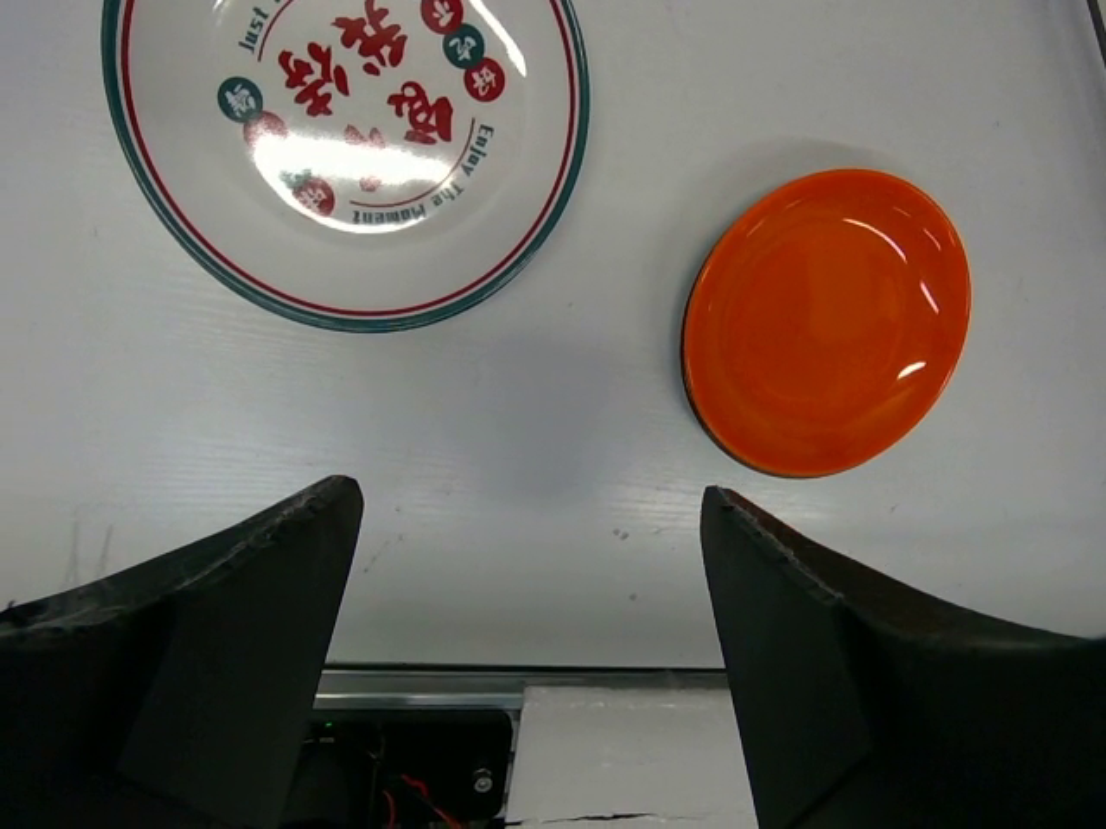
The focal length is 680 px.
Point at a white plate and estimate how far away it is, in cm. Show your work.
Pixel: (363, 159)
Opposite edges: (132, 165), (579, 165)
Span in the image = 579 − 132 = 447 px
Actual span ≈ 17.5 cm
Distance = focal length × actual span / span in the image = 680 × 17.5 / 447 = 26.6 cm
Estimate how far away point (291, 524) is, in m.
0.115
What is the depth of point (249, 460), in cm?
31.7
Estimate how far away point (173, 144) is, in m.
0.258
